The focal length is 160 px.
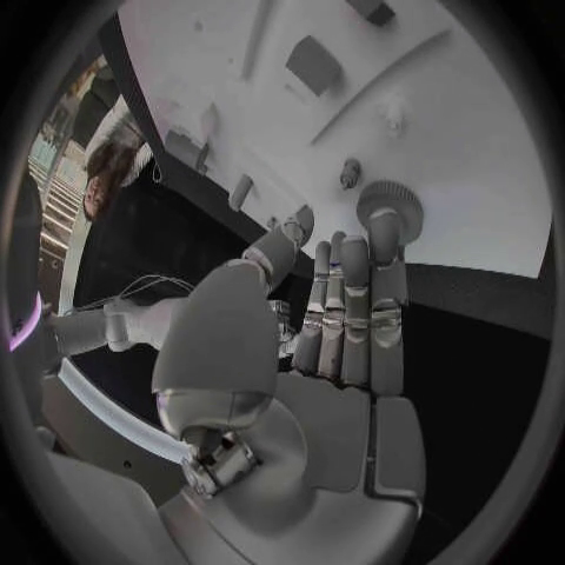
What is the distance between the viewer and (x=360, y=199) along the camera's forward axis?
12.6 centimetres

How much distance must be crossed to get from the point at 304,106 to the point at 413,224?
0.113 meters

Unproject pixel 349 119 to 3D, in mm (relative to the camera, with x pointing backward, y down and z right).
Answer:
(-78, -85, 42)

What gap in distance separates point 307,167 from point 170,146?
0.186m

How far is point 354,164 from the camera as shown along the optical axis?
0.354ft

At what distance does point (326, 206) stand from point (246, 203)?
136 mm

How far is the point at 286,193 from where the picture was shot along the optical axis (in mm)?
182

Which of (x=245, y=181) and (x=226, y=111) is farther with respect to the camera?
(x=245, y=181)

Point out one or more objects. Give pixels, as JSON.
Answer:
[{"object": "round toothed gear", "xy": [390, 206]}]

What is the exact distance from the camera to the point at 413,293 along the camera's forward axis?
0.743 feet

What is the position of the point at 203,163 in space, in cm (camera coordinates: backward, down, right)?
(-18.5, -13.6, -11.7)

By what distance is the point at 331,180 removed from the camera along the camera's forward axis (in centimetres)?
13.7

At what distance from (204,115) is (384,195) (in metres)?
0.171

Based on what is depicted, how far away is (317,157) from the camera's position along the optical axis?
0.120 meters

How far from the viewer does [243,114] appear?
4.32 inches

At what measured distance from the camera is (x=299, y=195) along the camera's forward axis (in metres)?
0.178

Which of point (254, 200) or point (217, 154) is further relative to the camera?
point (254, 200)

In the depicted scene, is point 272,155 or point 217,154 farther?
point 217,154
